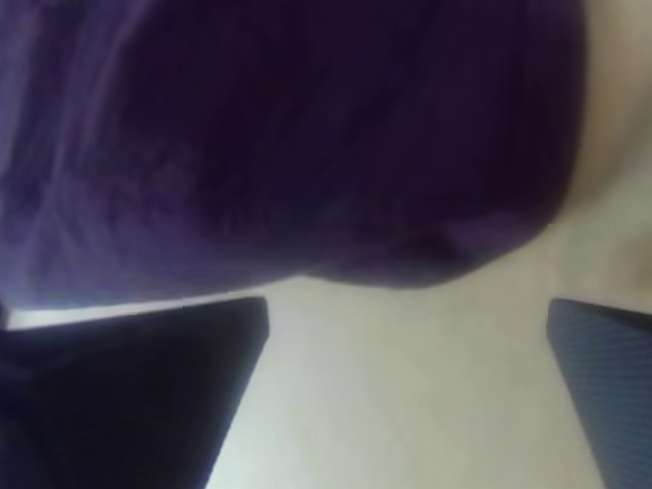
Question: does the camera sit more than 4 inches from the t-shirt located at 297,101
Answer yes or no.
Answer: yes

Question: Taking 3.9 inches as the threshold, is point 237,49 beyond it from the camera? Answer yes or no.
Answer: yes

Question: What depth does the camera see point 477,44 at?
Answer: 4.3 inches

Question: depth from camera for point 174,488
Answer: 3.1 inches

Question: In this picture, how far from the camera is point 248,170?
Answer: 5.5 inches

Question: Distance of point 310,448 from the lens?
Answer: 6.6 inches

